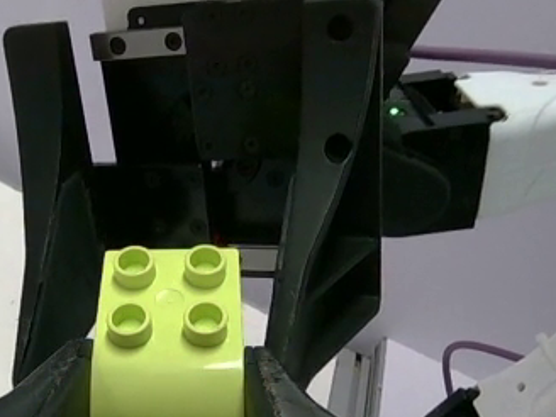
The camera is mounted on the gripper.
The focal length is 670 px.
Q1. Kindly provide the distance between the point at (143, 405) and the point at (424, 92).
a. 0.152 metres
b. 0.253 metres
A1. b

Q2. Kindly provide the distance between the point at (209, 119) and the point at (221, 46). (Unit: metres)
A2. 0.024 metres

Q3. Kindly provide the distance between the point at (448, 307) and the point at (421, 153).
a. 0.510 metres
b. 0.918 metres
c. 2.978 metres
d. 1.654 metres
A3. a

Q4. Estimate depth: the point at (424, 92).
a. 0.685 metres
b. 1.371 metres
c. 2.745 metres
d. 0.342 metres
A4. d

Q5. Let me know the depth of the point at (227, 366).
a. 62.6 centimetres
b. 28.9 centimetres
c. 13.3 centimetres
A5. c

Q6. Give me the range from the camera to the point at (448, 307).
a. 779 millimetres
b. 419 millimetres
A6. a

